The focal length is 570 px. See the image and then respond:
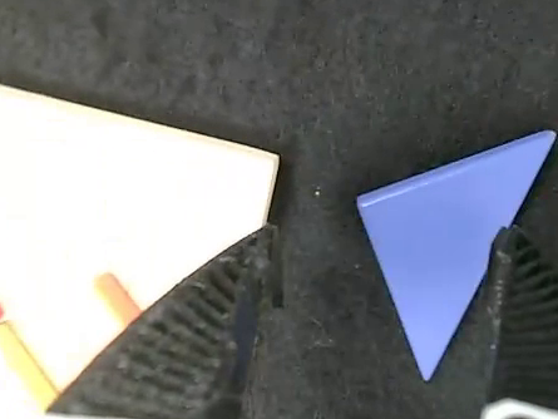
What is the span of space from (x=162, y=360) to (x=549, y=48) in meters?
0.11

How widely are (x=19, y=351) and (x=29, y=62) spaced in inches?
2.92

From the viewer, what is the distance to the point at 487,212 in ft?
0.43

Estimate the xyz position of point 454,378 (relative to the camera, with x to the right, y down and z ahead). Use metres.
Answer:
(0.045, 0.044, 0.148)

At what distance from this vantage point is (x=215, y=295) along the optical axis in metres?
0.11

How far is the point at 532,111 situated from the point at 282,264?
7.0cm

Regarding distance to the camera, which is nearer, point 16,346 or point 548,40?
point 548,40

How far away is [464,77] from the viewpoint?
0.425ft

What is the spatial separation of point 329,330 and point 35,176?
0.272 feet

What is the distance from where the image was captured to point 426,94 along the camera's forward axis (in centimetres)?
13.2

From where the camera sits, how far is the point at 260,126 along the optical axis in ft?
0.45

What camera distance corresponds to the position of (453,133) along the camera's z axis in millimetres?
133

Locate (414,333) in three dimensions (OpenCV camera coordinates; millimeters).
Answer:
(33, 30, 141)

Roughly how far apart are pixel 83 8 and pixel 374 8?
68mm

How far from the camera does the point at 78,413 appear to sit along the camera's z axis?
0.277 ft

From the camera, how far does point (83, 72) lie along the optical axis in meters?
0.14

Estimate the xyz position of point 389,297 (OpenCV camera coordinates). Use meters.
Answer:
(0.028, 0.022, 0.145)

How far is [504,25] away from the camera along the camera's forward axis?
126 millimetres
